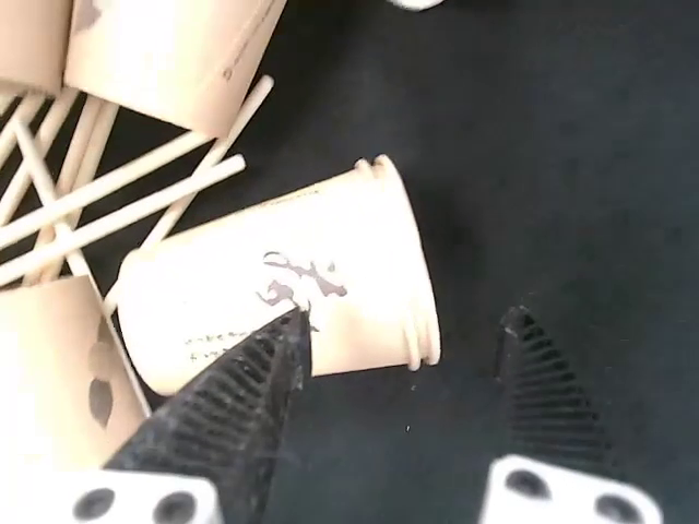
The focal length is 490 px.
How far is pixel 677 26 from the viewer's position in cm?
22.0

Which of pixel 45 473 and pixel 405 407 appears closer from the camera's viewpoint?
pixel 45 473

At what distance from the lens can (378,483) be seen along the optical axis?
222mm

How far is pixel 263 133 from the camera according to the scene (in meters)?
0.197

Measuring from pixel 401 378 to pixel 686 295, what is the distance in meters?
0.144

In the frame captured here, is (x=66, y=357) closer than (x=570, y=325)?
Yes

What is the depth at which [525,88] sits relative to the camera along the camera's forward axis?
21.3 centimetres

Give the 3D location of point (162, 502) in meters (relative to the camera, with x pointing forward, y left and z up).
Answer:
(0.073, 0.027, -0.036)

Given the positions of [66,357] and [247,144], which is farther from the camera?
[247,144]

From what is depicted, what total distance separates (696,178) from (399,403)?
0.172 metres

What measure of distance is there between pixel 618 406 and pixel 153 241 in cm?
22.4

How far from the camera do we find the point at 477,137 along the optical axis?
0.694 ft

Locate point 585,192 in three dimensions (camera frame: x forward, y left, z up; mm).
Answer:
(223, -108, 28)

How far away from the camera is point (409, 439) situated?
22.2 cm

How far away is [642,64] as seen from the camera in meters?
0.220

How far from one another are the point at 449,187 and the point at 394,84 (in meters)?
0.048

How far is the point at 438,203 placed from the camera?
21.2cm

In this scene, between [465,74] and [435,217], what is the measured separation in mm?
61

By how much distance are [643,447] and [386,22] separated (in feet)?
0.764

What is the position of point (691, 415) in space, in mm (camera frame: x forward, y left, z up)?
(247, -174, -80)

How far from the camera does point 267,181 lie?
199 millimetres
